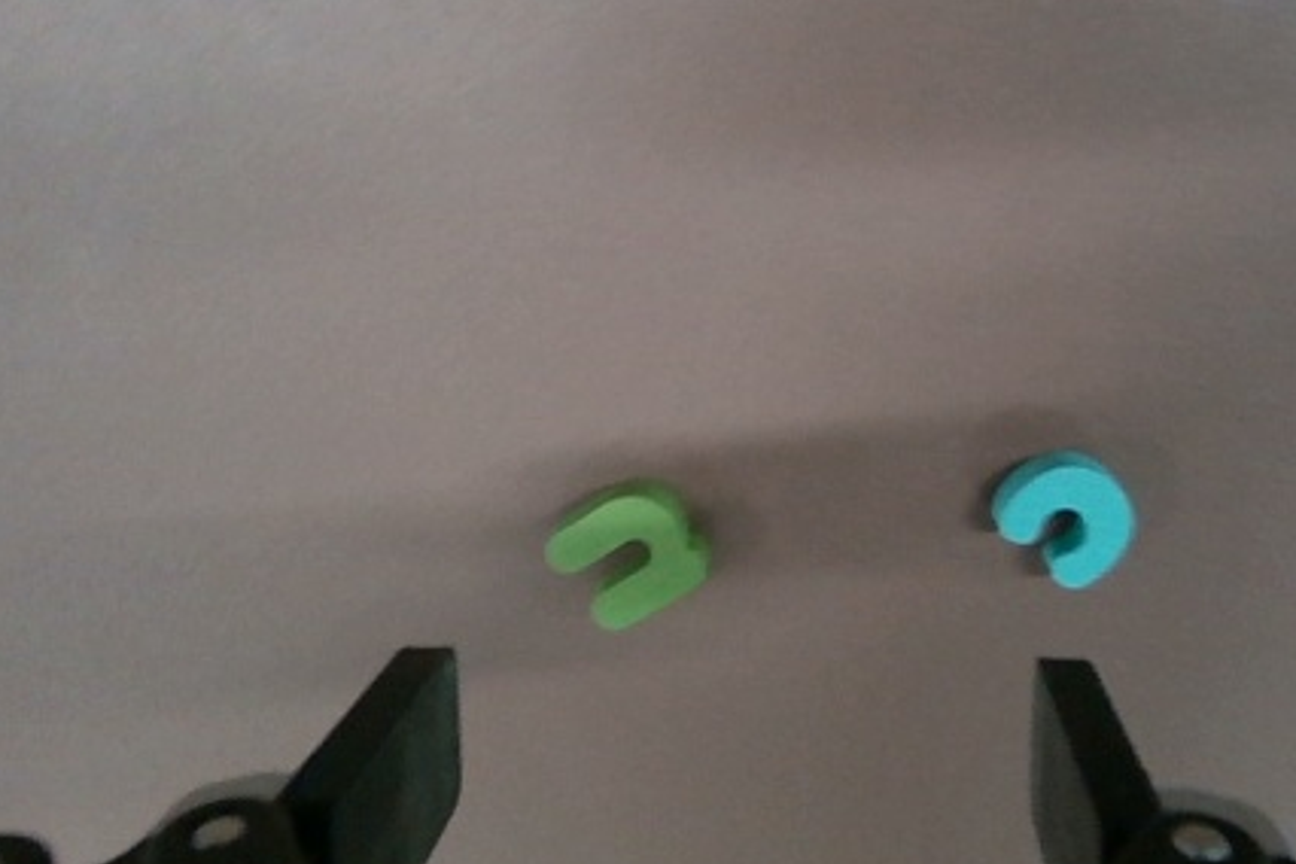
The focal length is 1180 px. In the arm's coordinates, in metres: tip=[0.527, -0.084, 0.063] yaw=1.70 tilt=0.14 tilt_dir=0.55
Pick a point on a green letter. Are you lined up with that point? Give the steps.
Green letter: at (673, 567)
Going straight down, the gripper lands at: (745, 530)
Error right in the image: about -0.013 m
Error up in the image: about -0.002 m
Image right, in the arm's axes = (cos(yaw), sin(yaw)) = (cos(1.70), sin(1.70)) = (-0.129, 0.992)
Image up, in the arm's axes = (-sin(yaw), cos(yaw)) = (-0.992, -0.129)
Move = error right * image right + error up * image up = -0.013 * (-0.129, 0.992) + (-0.002) * (-0.992, -0.129) = (0.004, -0.013) m
New position = tip + move = (0.527, -0.084) + (0.004, -0.013) = (0.531, -0.097) m
Distance to move = sqrt(0.004^2 + (-0.013)^2) = 0.014 m
Lined up (within 0.02 m)? 0.014 < 0.02, so yes
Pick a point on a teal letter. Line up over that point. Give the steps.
Teal letter: at (1069, 524)
Going straight down, the gripper lands at: (745, 530)
Error right in the image: about 0.063 m
Error up in the image: about -0.001 m
Image right, in the arm's axes = (cos(yaw), sin(yaw)) = (cos(1.70), sin(1.70)) = (-0.129, 0.992)
Image up, in the arm's axes = (-sin(yaw), cos(yaw)) = (-0.992, -0.129)
Move = error right * image right + error up * image up = 0.063 * (-0.129, 0.992) + (-0.001) * (-0.992, -0.129) = (-0.007, 0.063) m
New position = tip + move = (0.527, -0.084) + (-0.007, 0.063) = (0.520, -0.021) m
Distance to move = sqrt((-0.007)^2 + 0.063^2) = 0.063 m
Lined up before moving (within 0.02 m)? 0.063 >= 0.02, so no
